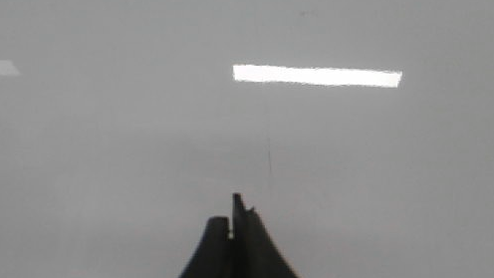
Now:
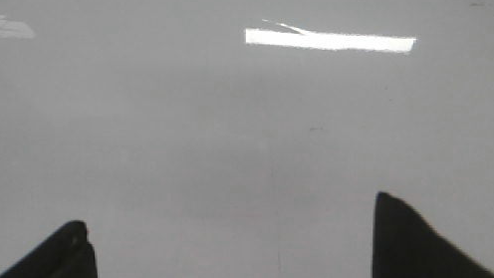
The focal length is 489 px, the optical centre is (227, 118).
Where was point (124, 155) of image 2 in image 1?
[98, 52]
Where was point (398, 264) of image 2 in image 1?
on the gripper
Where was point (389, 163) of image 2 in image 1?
[385, 46]
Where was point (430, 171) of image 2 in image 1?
[430, 52]
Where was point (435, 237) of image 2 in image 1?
on the gripper
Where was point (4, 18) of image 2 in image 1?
out of view
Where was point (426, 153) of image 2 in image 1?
[424, 33]
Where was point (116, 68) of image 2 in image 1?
out of view
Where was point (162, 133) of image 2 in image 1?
[139, 25]
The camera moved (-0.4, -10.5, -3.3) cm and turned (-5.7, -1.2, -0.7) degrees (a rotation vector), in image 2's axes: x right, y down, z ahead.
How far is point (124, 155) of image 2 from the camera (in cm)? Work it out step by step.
In image 1: (98, 52)
Lens distortion: small
Corrected for the turn = (98, 52) rotated by (5.7, 1.2, 0.7) degrees = (108, 1)
Disparity in y = 1 - 155 = -154 px
Pixels from centre = 1 - 118 = -117 px
Depth = (focal length * move down - pixels from centre * move ahead) / disparity = (489 * (-10.5) - (-117) * (-3.3)) / (-154) = (-5134.5 - 386.1) / (-154) = -5520.6 / (-154) = 35.8 cm
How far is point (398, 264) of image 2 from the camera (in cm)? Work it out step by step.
In image 1: it moves with the camera, so can't triangulate
Depth: about 10.1 cm
